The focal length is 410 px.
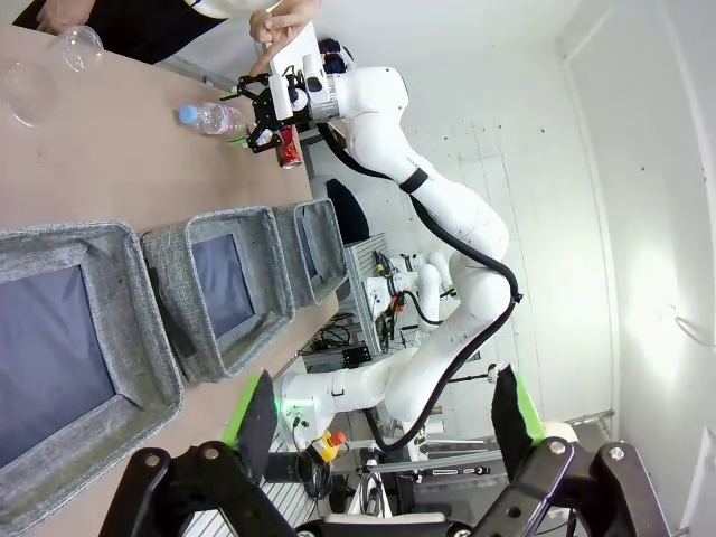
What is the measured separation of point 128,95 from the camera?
1.594 ft

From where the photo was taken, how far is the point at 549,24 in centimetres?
255.1

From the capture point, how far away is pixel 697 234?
170.6 centimetres

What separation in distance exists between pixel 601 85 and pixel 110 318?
3.259 meters

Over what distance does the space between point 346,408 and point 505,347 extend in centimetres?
294.9

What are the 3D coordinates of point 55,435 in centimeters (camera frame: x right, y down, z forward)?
(-30.9, 16.1, 29.8)

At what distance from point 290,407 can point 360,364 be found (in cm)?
128.7

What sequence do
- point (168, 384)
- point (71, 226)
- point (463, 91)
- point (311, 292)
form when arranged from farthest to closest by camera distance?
point (463, 91), point (311, 292), point (168, 384), point (71, 226)

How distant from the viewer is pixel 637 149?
2.201 meters

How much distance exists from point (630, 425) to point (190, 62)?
14.692 feet

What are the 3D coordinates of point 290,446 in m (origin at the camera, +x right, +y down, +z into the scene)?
(-0.196, 0.462, 1.011)

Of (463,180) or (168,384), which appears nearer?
(168,384)

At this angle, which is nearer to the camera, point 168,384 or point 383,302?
point 168,384

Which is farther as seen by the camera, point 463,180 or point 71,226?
point 463,180

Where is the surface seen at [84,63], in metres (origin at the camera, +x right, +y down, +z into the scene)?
(-0.279, -0.212, 0.295)

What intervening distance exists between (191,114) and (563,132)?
3.420 meters

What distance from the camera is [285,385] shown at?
1.058 metres

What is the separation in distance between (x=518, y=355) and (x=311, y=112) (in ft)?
11.392

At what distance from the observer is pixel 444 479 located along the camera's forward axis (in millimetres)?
3516

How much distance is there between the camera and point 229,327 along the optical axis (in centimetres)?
65.9

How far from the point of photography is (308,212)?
107.4 centimetres

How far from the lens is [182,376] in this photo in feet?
1.702

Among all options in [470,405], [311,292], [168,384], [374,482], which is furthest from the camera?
[470,405]
